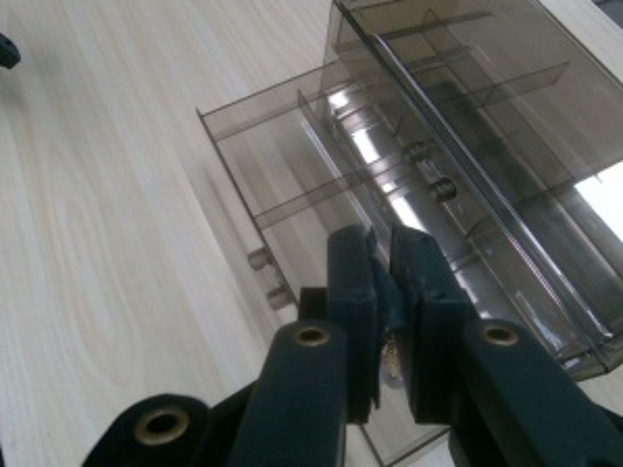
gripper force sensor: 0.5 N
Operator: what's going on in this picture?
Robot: a dark gripper is reaching over a see-through, smoky plastic organizer with a compartment sticking out, on a light wood-grain surface.
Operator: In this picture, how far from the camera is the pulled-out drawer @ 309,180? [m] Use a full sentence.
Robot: Looking through the camera, the pulled-out drawer @ 309,180 is about 0.325m away.
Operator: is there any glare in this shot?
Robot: yeah, there are bright reflections on the shiny plastic.
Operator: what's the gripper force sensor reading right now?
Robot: 0.5 N
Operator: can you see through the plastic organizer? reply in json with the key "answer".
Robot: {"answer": "yes"}
